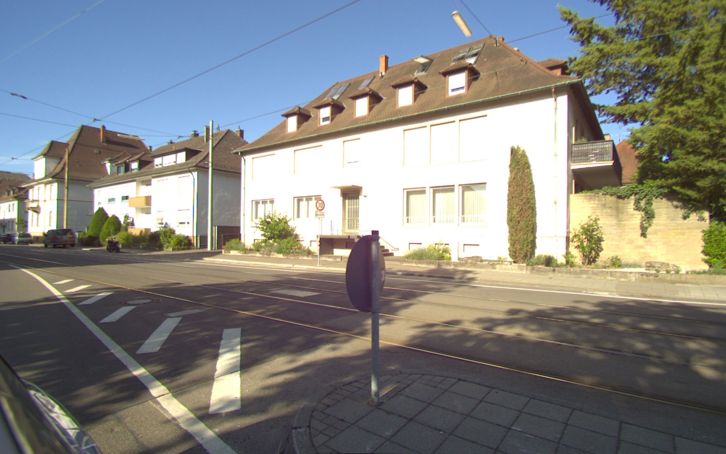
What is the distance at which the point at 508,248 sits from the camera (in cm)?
1617

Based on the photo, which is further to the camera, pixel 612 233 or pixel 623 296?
pixel 612 233

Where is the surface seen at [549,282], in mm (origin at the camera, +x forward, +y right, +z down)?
(12382, 6298, 1801)

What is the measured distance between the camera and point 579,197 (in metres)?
16.1

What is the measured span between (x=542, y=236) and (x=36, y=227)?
65293 millimetres

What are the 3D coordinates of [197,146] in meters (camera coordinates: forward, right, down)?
(39.56, -16.73, -8.07)

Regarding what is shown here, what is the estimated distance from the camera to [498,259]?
17.1m

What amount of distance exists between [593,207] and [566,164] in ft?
6.93

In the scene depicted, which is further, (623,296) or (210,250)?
(210,250)

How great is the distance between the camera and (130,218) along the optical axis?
40.1m

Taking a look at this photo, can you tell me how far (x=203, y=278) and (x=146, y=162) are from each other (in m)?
36.8

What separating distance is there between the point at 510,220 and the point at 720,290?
673cm

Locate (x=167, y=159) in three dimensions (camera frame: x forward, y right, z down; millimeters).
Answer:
(37768, -18972, -6450)

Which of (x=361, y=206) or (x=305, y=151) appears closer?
(x=361, y=206)

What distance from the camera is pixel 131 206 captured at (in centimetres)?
4006

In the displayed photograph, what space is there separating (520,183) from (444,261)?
4.47 metres

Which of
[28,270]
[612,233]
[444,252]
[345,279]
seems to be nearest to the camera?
[345,279]

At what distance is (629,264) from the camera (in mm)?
14541

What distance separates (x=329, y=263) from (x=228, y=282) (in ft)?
28.5

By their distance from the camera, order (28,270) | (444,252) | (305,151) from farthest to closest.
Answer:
(305,151), (444,252), (28,270)

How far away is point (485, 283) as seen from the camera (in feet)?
39.9

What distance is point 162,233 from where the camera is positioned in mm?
31969

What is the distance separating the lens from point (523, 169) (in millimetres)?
15720
